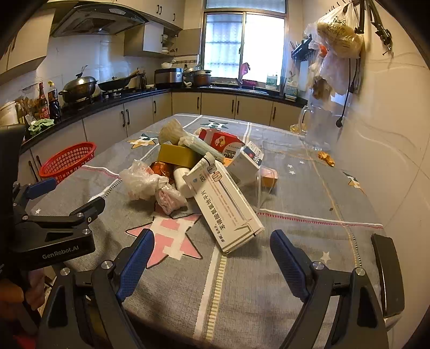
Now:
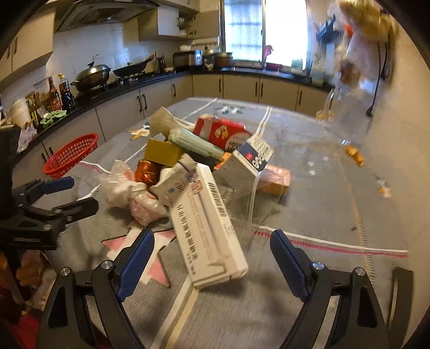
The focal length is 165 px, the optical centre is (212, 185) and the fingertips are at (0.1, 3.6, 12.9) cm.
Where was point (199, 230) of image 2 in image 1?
[224, 206]
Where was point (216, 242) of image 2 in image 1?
[239, 212]
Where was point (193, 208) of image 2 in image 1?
[216, 192]
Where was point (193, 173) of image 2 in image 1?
[212, 166]
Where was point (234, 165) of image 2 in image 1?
[242, 161]
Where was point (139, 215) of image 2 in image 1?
[165, 203]
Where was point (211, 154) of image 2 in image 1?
[216, 157]
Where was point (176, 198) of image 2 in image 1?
[198, 186]
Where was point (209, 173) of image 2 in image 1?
[223, 167]
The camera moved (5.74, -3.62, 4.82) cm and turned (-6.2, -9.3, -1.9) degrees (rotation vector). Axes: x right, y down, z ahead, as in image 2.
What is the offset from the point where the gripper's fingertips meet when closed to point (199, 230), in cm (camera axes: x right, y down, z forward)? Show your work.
Same point in image 1: (224, 206)
Lens distortion: small
Without the rotation = (224, 206) rotated by (6.2, 9.3, 1.9) degrees = (251, 189)
Parallax in x = 251 − 199 = 52 px
Pixels from centre = 251 − 212 = 39 px
Depth = (focal length × move right − pixels from centre × move ahead) ÷ parallax = (165 × 5.74 − 39 × 4.82) ÷ 52 = (947.1 − 187.98) ÷ 52 = 759.12 ÷ 52 = 14.6 cm
Right of the camera = (x − centre x) × depth ÷ focal length = (199 − 212) × 14.6 ÷ 165 = -1.2 cm
Down from the camera = (y − centre y) × depth ÷ focal length = (230 − 185) × 14.6 ÷ 165 = 4.0 cm
From the fingertips = (right, down, depth) − fingertips = (-1.2, 4.0, 14.6) − (0.1, 3.6, 12.9) = (-1.3, 0.4, 1.7) cm
Between the fingers? no
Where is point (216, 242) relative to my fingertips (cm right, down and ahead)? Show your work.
Same point in image 1: (239, 212)
Lens distortion: small
Without the rotation = (239, 212) rotated by (6.2, 9.3, 1.9) degrees = (266, 196)
Parallax in x = 266 − 216 = 50 px
Pixels from centre = 266 − 212 = 54 px
Depth = (focal length × move right − pixels from centre × move ahead) ÷ parallax = (165 × 5.74 − 54 × 4.82) ÷ 50 = (947.1 − 260.28) ÷ 50 = 686.82 ÷ 50 = 13.7 cm
Right of the camera ≈ 0.4 cm
Down from the camera ≈ 4.9 cm
From the fingertips = (right, down, depth) − fingertips = (0.4, 4.9, 13.7) − (0.1, 3.6, 12.9) = (0.3, 1.3, 0.8) cm
Between the fingers? maybe
